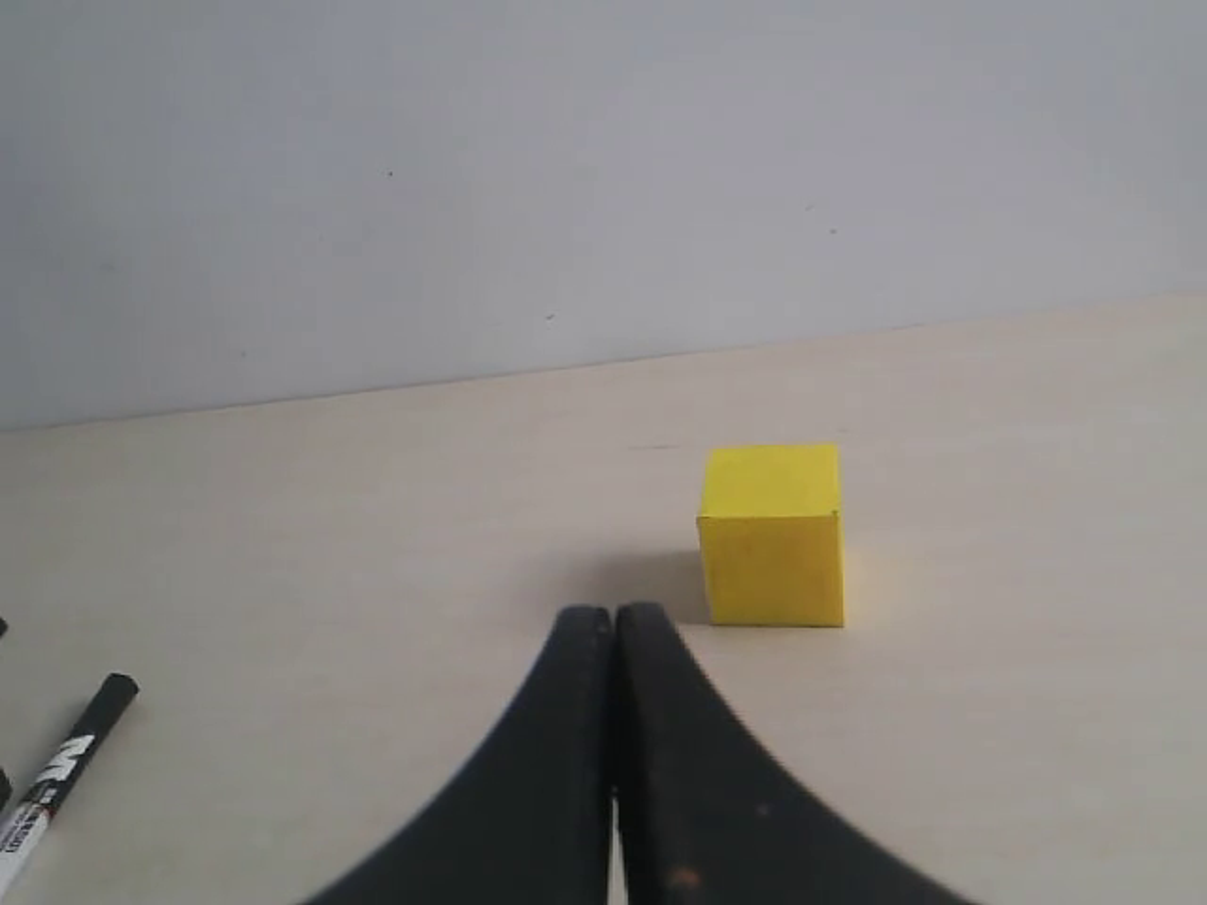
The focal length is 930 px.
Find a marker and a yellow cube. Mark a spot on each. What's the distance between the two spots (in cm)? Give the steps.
Marker: at (61, 773), depth ≈ 36.8 cm
Yellow cube: at (768, 523), depth ≈ 37.5 cm
Offset across the image ≈ 29.6 cm
Depth offset = 37.5 - 36.8 = 0.7 cm
Distance = √(offset across the image² + depth offset²) = √(29.6² + 0.7²) = 29.6 cm
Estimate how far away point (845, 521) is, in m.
0.460
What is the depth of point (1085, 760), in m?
0.319
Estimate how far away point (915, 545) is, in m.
0.434
